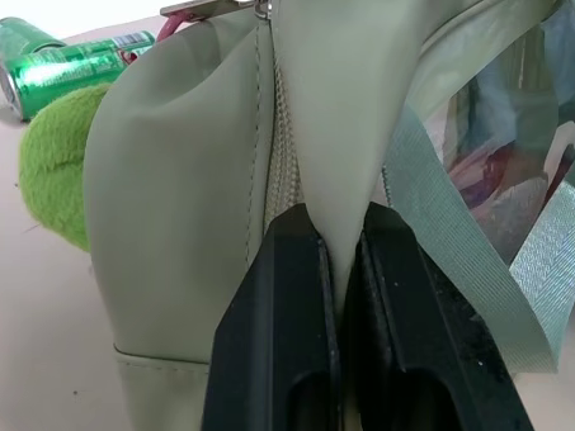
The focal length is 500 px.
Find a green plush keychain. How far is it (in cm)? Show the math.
Location: (51, 148)
Edges: (50, 229), (67, 95)
Span in pixels = √((67 - 50)² + (229 - 95)²) = 135 px
Actual span ≈ 3.6 cm
Depth = focal length · actual span / span in pixels = 500 · 3.6 / 135 = 13.3 cm
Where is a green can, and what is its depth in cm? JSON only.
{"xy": [37, 79], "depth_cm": 41.6}
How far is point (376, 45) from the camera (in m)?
0.088
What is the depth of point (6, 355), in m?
0.220
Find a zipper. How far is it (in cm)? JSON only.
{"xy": [282, 195], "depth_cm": 10.0}
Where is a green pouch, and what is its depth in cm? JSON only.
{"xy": [243, 104], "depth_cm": 10.1}
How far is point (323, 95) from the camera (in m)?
0.086
